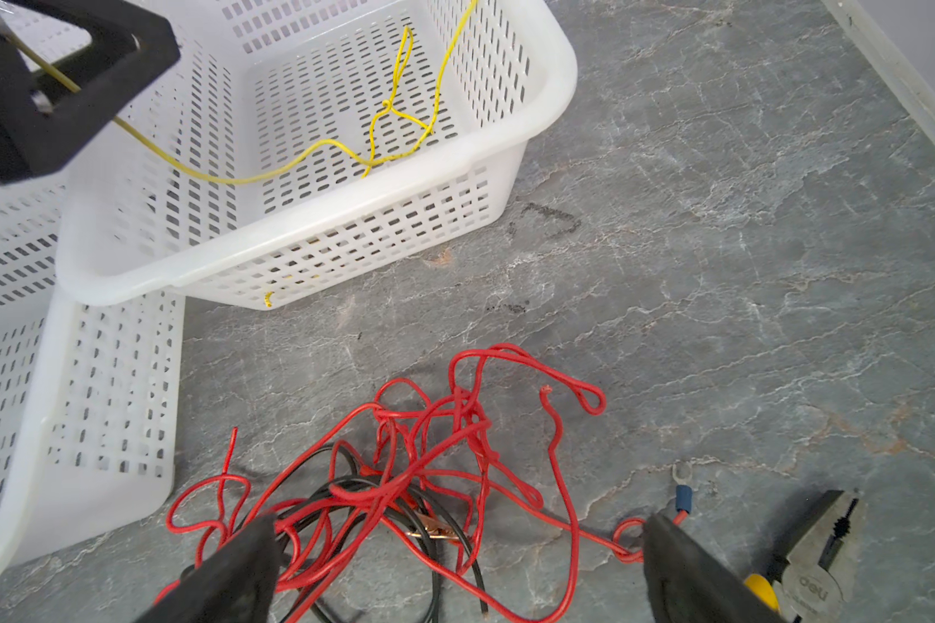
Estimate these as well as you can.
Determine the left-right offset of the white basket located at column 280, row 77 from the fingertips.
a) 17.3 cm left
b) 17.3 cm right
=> a
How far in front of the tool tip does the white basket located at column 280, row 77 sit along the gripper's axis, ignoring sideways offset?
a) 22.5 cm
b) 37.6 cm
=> b
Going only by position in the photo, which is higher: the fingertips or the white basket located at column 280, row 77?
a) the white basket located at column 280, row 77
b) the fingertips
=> a
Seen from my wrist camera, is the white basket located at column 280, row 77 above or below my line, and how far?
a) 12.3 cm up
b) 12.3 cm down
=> a
